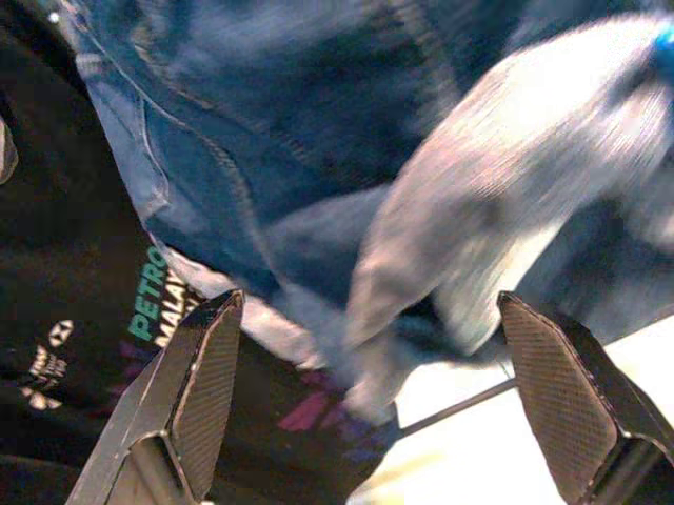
Let me check the distance from the spot at (553, 331) to the spot at (622, 438).
A. 24 mm
B. 87 mm
C. 46 mm
=> A
Let me check the distance from the spot at (540, 389) to the spot at (627, 384). Use millimeters.
=> 20 mm
Let me check the distance from the spot at (134, 453) to the spot at (169, 436). Use millimeters.
=> 5 mm
Give me the range from the camera to the spot at (627, 384).
A. 49 mm
B. 76 mm
=> B
Depth of the spot at (479, 407) from the viewer?
A. 81 mm
B. 786 mm
C. 368 mm
D. 173 mm
=> B
The spot at (134, 453) or the spot at (540, 389), which one's closer?
A. the spot at (540, 389)
B. the spot at (134, 453)
=> B
